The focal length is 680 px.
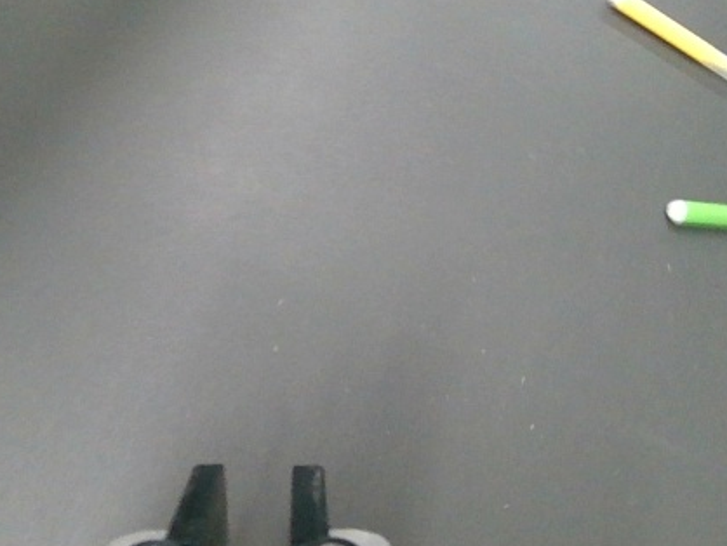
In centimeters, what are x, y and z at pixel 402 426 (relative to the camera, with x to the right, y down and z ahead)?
(2.0, 8.3, 36.5)

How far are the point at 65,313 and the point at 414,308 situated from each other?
0.194 m

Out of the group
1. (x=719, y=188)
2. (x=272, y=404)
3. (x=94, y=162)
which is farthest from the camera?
(x=719, y=188)

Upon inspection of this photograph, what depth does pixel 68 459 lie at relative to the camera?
29.8 centimetres

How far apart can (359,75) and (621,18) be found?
269mm

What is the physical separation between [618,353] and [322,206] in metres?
0.208

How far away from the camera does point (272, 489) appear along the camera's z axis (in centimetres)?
32.6

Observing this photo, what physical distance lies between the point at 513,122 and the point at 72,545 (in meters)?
0.390

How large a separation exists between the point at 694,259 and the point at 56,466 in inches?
17.17

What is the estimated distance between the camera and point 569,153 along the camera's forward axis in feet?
1.648

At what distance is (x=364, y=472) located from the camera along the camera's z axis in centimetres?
34.7

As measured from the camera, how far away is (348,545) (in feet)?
0.396

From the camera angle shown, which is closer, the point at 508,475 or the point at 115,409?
the point at 115,409

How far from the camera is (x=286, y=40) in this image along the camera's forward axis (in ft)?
1.494

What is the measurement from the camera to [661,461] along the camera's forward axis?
41.4 centimetres

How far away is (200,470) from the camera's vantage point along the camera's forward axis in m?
0.165

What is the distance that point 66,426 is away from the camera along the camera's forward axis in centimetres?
30.4

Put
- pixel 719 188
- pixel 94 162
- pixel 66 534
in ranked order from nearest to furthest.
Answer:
pixel 66 534
pixel 94 162
pixel 719 188

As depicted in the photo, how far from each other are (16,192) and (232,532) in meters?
0.209

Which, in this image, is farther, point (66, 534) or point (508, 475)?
point (508, 475)

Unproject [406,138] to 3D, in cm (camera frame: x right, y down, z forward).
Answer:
(2.7, -9.0, 45.5)

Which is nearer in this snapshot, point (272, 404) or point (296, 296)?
point (272, 404)

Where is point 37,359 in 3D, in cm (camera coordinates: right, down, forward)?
(-15.8, 4.2, 31.2)
